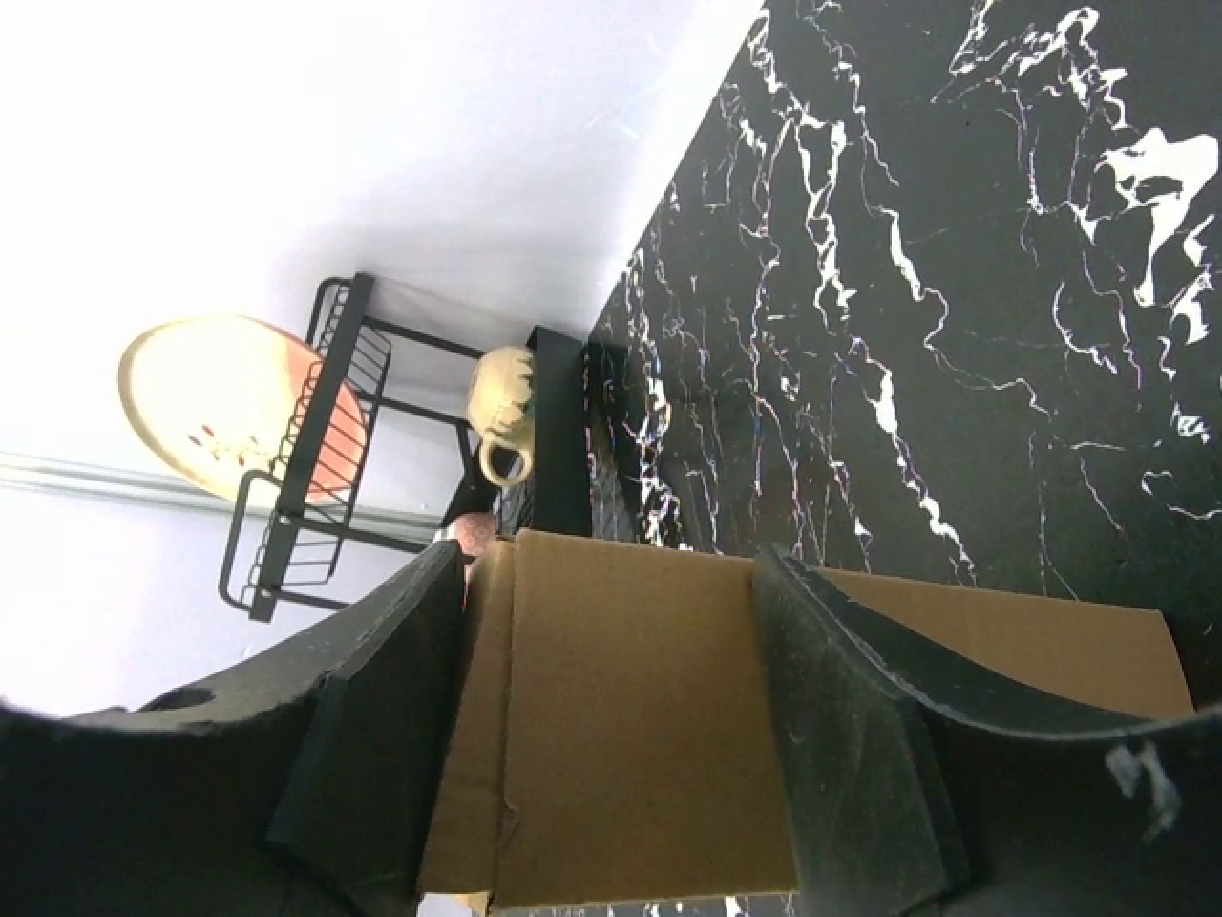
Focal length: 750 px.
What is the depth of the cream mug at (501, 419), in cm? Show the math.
Physical span ≈ 13.3 cm
Edges: (501, 348), (501, 486)
Apparent span = 486 - 348 = 138 px
Distance from the camera = focal length × physical span / apparent span = 750 × 13.3 / 138 = 72.3 cm
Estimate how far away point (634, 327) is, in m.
0.627
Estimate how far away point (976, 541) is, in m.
0.262
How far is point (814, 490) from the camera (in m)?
0.356
